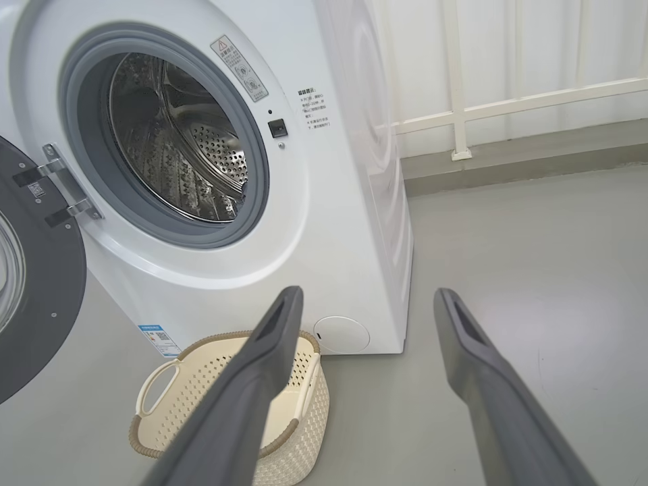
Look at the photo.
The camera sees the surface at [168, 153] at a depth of seventy-five centimetres.
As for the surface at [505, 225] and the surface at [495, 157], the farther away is the surface at [495, 157].
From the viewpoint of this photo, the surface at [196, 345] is sixty-two centimetres away.
